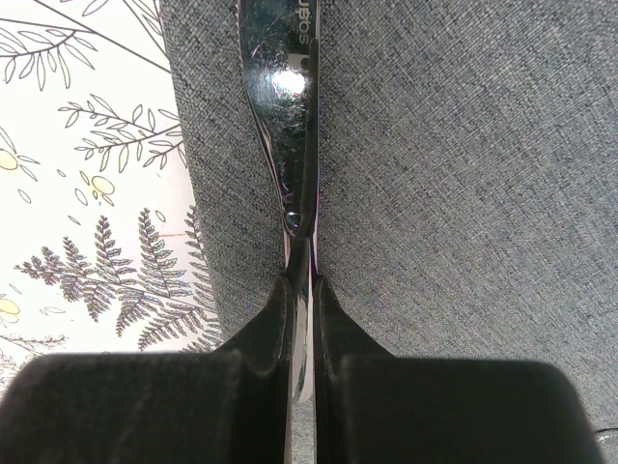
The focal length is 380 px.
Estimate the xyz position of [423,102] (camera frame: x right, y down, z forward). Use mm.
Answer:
(34, -39, 112)

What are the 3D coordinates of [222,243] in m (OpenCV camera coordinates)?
(-0.032, 0.003, 0.141)

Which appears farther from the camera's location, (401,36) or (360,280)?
(360,280)

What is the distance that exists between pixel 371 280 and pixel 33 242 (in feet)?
0.449

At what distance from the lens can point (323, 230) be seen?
0.139 m

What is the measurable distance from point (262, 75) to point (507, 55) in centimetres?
6.8

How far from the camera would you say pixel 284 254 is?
0.459 feet

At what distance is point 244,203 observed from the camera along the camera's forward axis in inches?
5.11

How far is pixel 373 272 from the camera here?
14.8 cm

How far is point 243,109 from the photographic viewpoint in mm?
111

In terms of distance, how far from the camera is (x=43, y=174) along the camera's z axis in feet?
0.439

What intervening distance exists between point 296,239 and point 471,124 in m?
0.066

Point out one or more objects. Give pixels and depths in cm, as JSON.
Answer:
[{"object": "knife", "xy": [284, 98], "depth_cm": 10.5}]

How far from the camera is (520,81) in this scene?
4.22 inches

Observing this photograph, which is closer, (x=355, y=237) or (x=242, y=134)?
(x=242, y=134)

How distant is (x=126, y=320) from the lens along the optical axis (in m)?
0.175

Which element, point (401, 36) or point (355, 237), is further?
point (355, 237)

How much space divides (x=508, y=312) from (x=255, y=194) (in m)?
0.115
